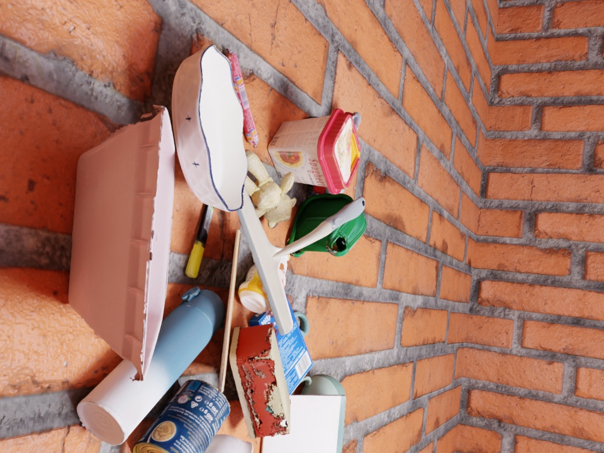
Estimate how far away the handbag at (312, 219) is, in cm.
102.1
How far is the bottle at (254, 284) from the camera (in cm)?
91.0
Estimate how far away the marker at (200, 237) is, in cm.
79.1
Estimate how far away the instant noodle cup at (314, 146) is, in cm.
96.3
